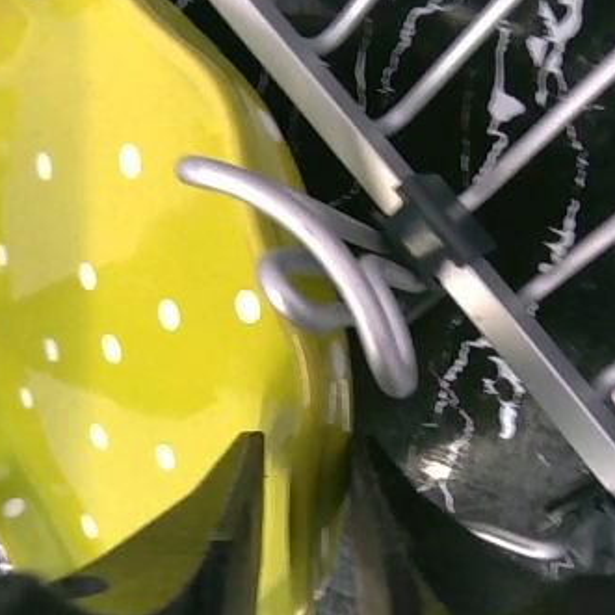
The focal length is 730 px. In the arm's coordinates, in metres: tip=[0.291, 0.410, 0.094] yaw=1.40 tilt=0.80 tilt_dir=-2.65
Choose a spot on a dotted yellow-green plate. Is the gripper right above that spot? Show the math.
Dotted yellow-green plate: at (130, 350)
Spot straight below the gripper: (452, 360)
Gap right in the picture ≈ -0.076 m
Gap up in the picture ≈ 0.005 m
Picture right, in the arm's axes = (cos(yaw), sin(yaw)) = (cos(1.40), sin(1.40)) = (0.170, 0.985)
Picture up, in the arm's axes = (-sin(yaw), cos(yaw)) = (-0.985, 0.170)
Move = gap right · picture right + gap up · picture up = -0.076 · (0.170, 0.985) + 0.005 · (-0.985, 0.170) = (-0.018, -0.074) m
New position = tip + move = (0.291, 0.410) + (-0.018, -0.074) = (0.273, 0.336) m
Distance to move = √((-0.018)² + (-0.074)²) = 0.076 m
Lined up (within 0.02 m)? 0.076 ≥ 0.02, so no
